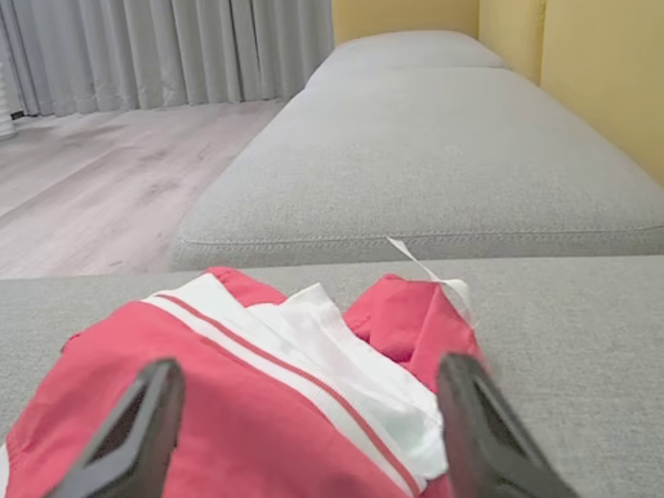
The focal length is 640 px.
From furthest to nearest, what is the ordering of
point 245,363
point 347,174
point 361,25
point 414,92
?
point 361,25 > point 414,92 > point 347,174 > point 245,363

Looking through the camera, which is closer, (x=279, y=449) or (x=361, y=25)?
(x=279, y=449)

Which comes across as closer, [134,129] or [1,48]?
[134,129]

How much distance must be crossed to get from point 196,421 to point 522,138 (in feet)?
2.474

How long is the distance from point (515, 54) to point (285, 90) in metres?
2.167

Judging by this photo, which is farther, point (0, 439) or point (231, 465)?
point (0, 439)

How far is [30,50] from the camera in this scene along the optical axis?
150.31 inches

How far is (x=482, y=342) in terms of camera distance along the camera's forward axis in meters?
0.338

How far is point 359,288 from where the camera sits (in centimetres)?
42.5

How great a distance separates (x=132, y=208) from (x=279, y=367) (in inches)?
73.20

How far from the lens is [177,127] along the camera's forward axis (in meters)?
3.218

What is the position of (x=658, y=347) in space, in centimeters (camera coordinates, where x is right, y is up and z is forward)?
(16.7, -5.1, 32.8)

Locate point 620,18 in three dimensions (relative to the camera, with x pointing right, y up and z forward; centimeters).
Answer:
(42.4, 33.6, 99.5)

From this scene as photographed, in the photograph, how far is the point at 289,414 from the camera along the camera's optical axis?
0.590 ft

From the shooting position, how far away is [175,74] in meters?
3.797

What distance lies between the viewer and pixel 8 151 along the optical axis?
3.004 meters

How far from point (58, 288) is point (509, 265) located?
33.3cm

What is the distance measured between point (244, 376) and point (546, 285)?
10.82 inches

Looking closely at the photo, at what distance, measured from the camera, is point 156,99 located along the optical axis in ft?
12.650

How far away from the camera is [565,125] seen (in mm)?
941

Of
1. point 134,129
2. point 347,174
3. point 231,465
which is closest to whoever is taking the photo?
point 231,465

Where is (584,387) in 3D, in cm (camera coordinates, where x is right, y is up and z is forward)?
(11.7, -6.5, 29.6)

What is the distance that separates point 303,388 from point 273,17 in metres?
3.702
